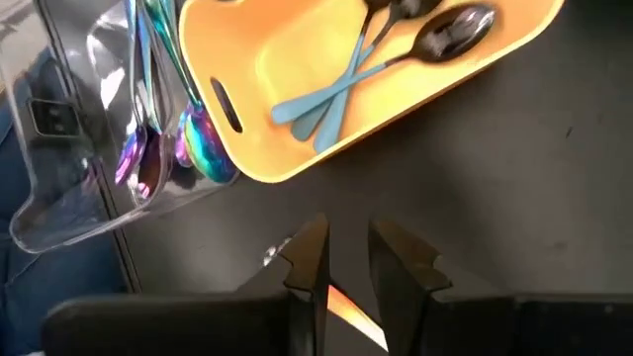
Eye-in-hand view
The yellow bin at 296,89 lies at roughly 27.4 cm from the camera.
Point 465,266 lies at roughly 23.7 cm from the camera.
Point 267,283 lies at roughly 6.1 cm from the camera.
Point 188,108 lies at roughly 31.2 cm from the camera.
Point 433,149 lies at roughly 24.2 cm from the camera.
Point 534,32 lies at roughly 14.9 cm from the camera.
